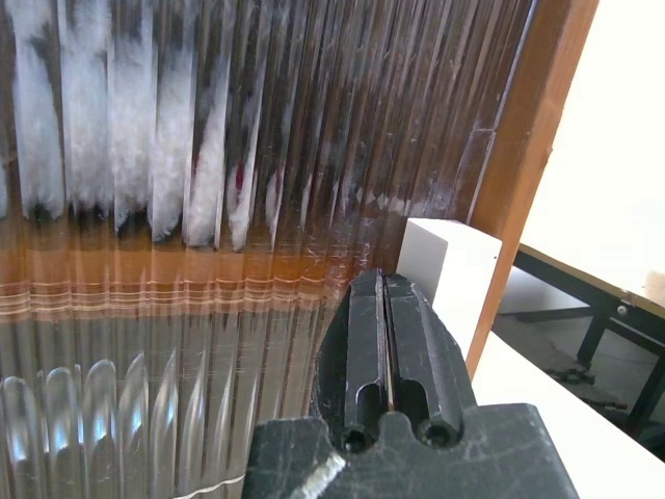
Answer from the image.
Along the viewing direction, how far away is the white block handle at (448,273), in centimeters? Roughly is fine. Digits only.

11

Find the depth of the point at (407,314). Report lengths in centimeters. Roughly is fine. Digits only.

8

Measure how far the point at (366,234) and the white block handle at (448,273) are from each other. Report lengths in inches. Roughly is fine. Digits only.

1

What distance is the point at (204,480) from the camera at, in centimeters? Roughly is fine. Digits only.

15

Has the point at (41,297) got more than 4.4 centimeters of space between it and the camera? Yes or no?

Yes.

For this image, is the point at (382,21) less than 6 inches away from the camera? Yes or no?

Yes.

